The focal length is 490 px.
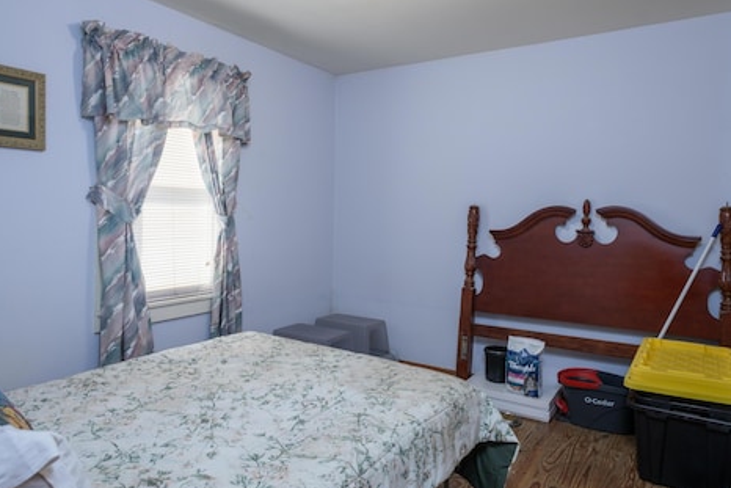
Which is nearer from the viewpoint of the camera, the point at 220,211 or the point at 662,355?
the point at 662,355

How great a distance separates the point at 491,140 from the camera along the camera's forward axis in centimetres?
353

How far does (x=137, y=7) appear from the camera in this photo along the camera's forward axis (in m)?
2.67

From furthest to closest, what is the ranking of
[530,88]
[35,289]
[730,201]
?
[530,88], [730,201], [35,289]

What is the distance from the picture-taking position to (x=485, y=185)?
357 centimetres

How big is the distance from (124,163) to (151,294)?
2.61ft

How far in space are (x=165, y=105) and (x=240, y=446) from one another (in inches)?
81.3

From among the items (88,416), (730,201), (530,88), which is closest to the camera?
(88,416)

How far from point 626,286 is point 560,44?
5.46 feet

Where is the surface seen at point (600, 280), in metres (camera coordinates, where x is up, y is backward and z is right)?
(-0.22, -3.07, 1.48)

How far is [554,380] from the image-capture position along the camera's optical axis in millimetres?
3390

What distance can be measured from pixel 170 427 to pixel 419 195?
2714 millimetres

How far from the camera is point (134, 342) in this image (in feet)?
8.72

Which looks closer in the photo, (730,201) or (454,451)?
(454,451)

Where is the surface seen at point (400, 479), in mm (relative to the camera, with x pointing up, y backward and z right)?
(-708, -1508, 107)

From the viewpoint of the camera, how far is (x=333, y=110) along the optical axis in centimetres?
426

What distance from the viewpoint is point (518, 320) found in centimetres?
345

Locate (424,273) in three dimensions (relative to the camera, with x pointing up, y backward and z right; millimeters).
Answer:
(-230, -3883, 469)

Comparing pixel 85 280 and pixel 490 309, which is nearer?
pixel 85 280

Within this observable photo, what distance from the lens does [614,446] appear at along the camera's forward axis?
272cm

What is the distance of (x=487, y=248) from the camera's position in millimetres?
3554

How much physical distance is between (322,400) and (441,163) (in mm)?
2407

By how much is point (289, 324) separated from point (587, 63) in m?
2.87
